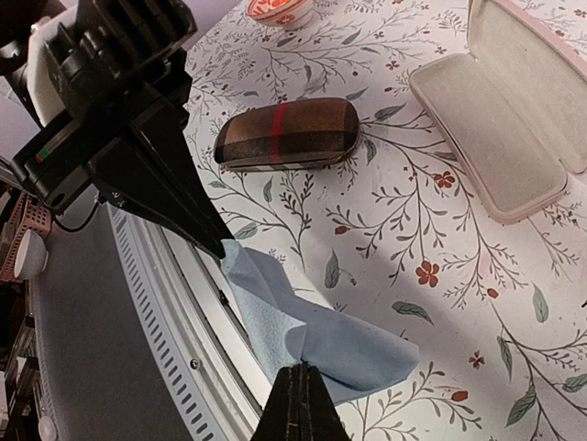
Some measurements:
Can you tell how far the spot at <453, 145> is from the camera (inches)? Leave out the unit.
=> 8.3
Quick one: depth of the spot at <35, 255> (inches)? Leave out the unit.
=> 20.9
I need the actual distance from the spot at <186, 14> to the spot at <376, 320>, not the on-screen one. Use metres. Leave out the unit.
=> 0.207
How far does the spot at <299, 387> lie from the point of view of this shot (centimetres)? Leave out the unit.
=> 7.9
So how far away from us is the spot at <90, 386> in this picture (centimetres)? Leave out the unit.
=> 33.4
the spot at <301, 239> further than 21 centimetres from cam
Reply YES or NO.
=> YES
